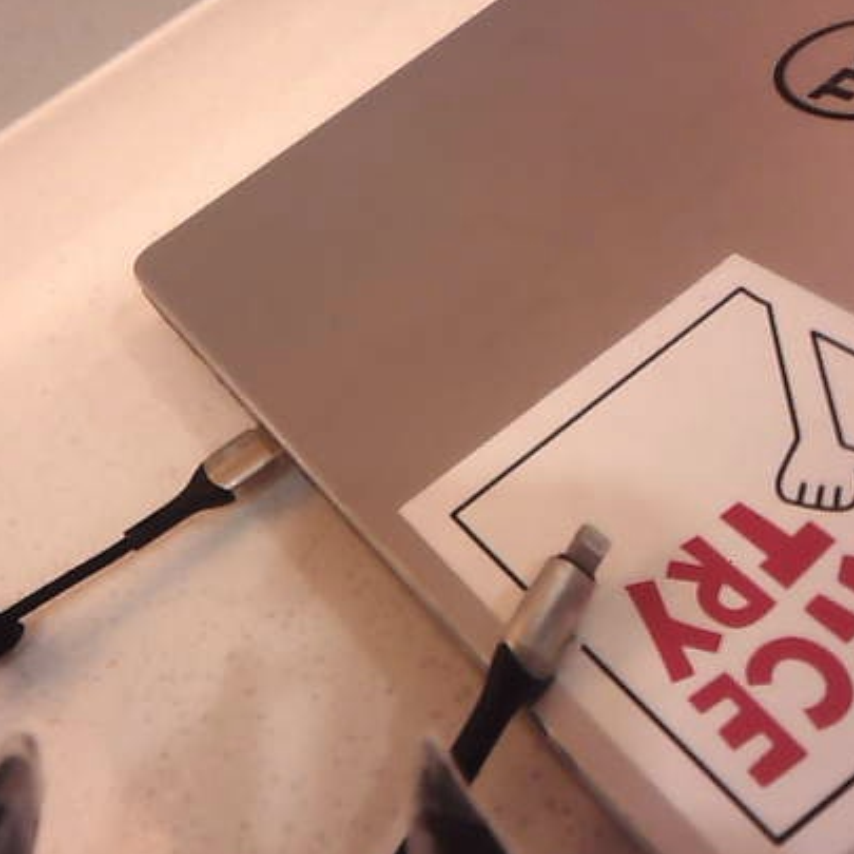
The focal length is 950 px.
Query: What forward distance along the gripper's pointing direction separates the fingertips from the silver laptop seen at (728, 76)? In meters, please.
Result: 0.185 m.
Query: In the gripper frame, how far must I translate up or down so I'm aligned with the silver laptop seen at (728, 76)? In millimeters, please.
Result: You'd move 34 mm up.
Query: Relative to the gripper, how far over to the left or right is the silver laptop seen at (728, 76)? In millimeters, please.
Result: It comes to 112 mm right.
